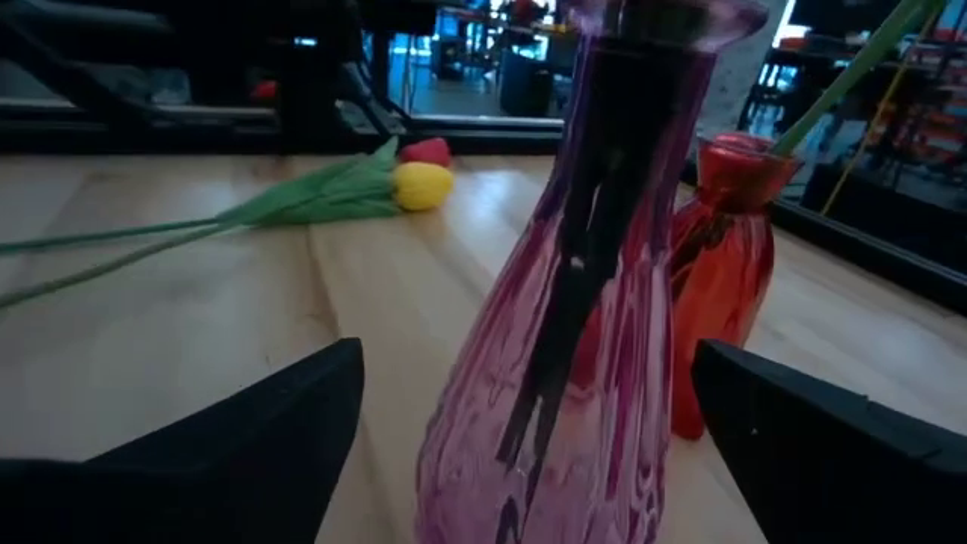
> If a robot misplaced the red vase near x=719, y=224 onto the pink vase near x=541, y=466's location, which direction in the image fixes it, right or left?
right
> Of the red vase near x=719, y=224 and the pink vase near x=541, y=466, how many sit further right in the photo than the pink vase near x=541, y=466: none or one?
one
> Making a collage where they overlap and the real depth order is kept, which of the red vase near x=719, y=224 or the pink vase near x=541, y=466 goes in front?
the pink vase
